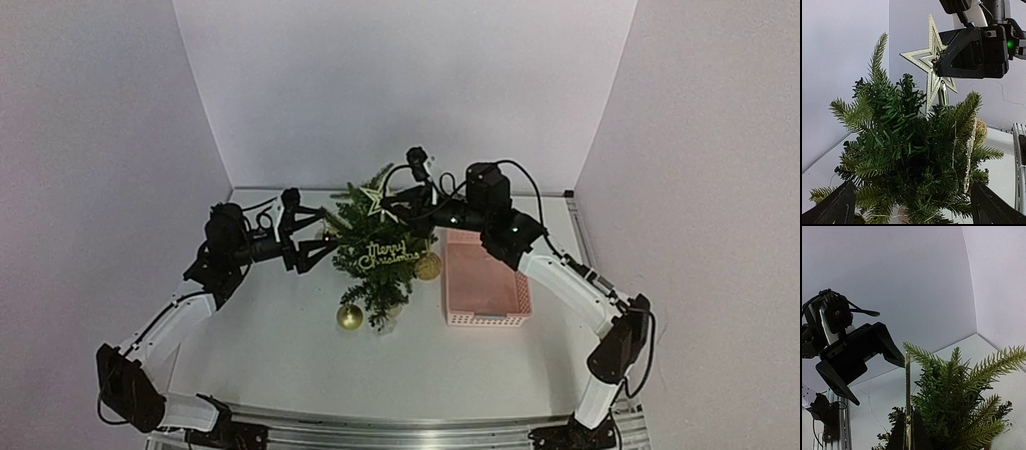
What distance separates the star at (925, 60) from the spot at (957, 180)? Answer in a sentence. The straight-line distance between the star at (925, 60) and the spot at (957, 180) is 12.8 cm.
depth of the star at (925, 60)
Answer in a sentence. The depth of the star at (925, 60) is 13.7 cm.
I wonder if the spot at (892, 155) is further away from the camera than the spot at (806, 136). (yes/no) No
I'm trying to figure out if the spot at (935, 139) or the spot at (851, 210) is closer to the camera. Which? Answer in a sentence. Between the spot at (935, 139) and the spot at (851, 210), the lens is nearest to the spot at (851, 210).
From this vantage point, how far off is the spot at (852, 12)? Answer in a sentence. The camera is separated from the spot at (852, 12) by 50.9 cm.
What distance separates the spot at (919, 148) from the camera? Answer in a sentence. The spot at (919, 148) lies at roughly 16.2 cm from the camera.
